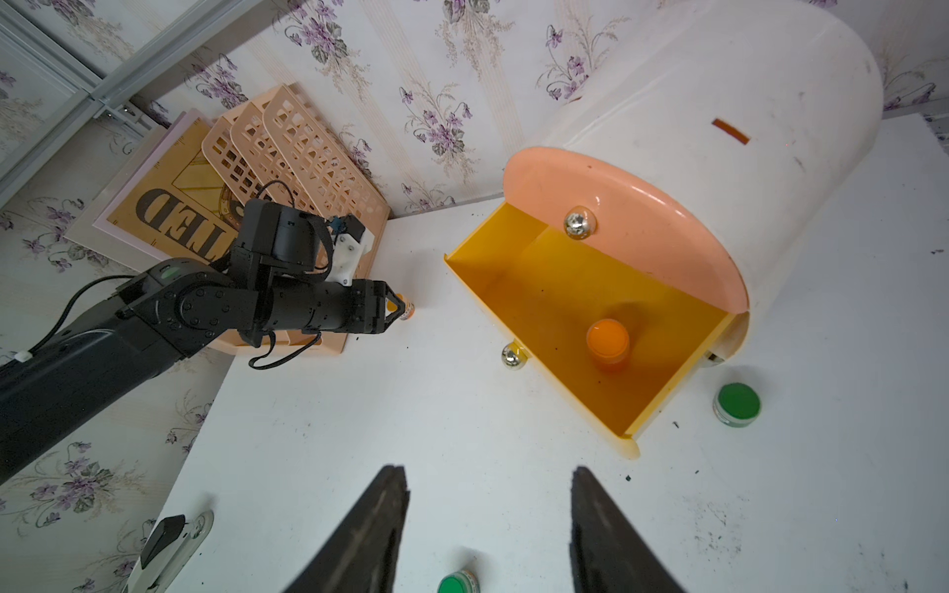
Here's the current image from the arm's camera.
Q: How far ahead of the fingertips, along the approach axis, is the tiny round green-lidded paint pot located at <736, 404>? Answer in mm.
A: About 169 millimeters.
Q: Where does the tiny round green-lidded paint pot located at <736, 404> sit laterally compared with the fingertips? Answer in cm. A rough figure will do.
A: 23 centimeters right, approximately.
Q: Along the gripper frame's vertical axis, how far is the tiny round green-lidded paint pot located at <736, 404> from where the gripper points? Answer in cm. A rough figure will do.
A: You'd move 13 centimeters down.
